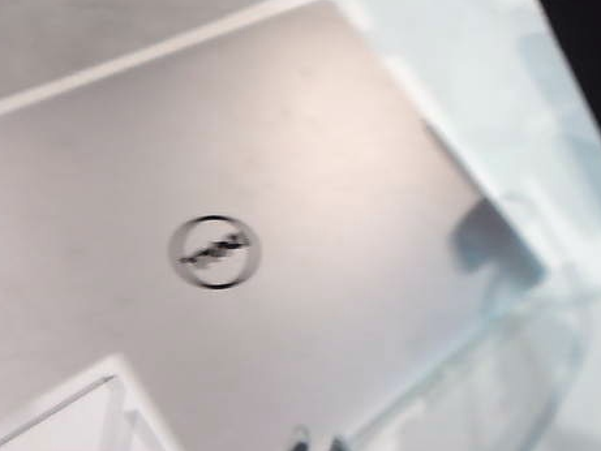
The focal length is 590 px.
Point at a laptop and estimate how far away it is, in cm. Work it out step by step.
Position in the image: (235, 213)
Endpoints: (44, 101), (295, 425)
Apparent size = √((295 − 44)² + (425 − 101)²) = 410 px
Real size ≈ 20.7 cm
Depth = focal length × real size ÷ apparent size = 590 × 20.7 ÷ 410 = 29.8 cm
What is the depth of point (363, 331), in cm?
30.8
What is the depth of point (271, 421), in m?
0.277
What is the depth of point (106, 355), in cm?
26.7
